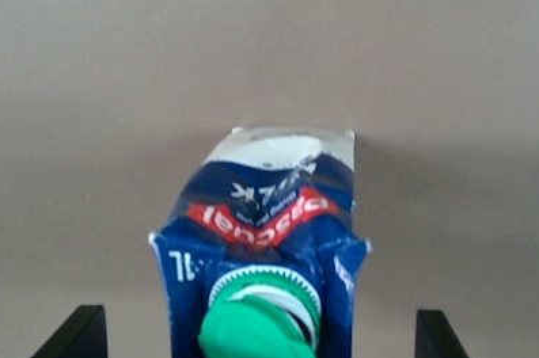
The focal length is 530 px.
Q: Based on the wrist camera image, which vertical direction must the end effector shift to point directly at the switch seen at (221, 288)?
I don't see the switch anywhere in the frame.
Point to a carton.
(264, 237)
